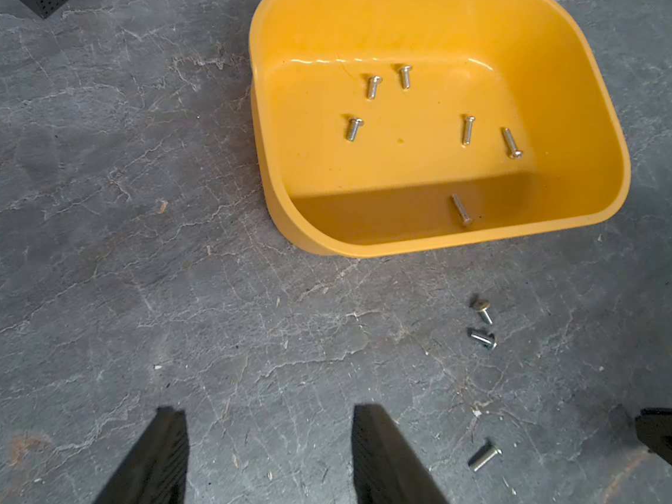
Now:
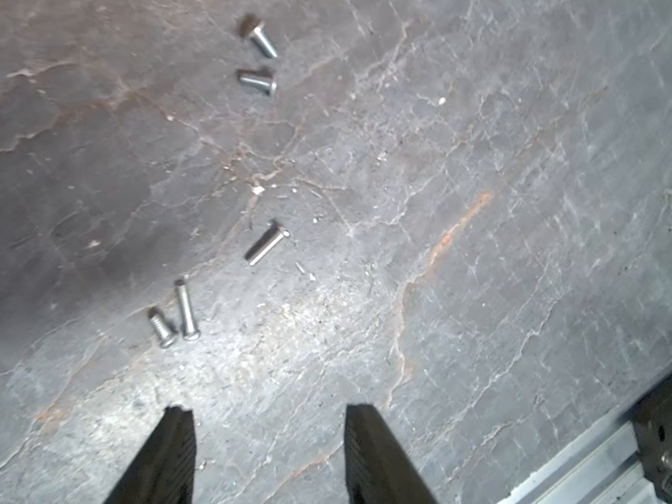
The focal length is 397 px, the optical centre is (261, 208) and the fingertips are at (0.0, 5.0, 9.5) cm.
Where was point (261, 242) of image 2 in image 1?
[480, 454]
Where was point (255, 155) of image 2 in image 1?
[476, 387]
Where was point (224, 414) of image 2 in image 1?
out of view
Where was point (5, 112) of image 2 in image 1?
[341, 336]
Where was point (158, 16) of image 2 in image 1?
[424, 289]
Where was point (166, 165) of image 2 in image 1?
[422, 384]
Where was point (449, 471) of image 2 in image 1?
out of view
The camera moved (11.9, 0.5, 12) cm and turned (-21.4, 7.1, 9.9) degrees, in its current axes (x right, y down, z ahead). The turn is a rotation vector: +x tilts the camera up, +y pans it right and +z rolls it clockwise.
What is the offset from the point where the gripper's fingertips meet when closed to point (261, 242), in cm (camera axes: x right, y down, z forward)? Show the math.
In image 1: (480, 454)
Lens distortion: small
With the camera's turn undone = (480, 454) rotated by (21.4, -7.1, -9.9) degrees = (418, 245)
Disparity in x = 418 - 261 = 157 px
Pixels from centre = 418 - 261 = 157 px
Depth = (focal length · move right - pixels from centre · move ahead) / disparity = (397 · 11.9 - 157 · 12) / 157 = (4724.3 - 1884) / 157 = 2840.3 / 157 = 18.1 cm
Right of the camera = (x - centre x) · depth / focal length = (261 - 261) · 18.1 / 397 = 0.0 cm
Down from the camera = (y - centre y) · depth / focal length = (242 - 208) · 18.1 / 397 = 1.6 cm
From the fingertips = (right, down, depth) - fingertips = (0.0, 1.6, 18.1) - (0.0, 5.0, 9.5) = (0.0, -3.4, 8.6) cm
Is that point where the fingertips would close? no
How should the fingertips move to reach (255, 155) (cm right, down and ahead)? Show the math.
In image 1: (476, 387)
Lens distortion: small
With the camera's turn undone = (476, 387) rotated by (21.4, -7.1, -9.9) degrees = (415, 194)
Disparity in x = 415 - 255 = 160 px
Pixels from centre = 415 - 261 = 154 px
Depth = (focal length · move right - pixels from centre · move ahead) / disparity = (397 · 11.9 - 154 · 12) / 160 = (4724.3 - 1848) / 160 = 2876.3 / 160 = 18.0 cm
Right of the camera ≈ -0.3 cm
Down from the camera ≈ -2.2 cm
From the fingertips = (right, down, depth) - fingertips = (-0.3, -2.2, 18.0) - (0.0, 5.0, 9.5) = (-0.3, -7.2, 8.5) cm
Is that point where the fingertips would close? no
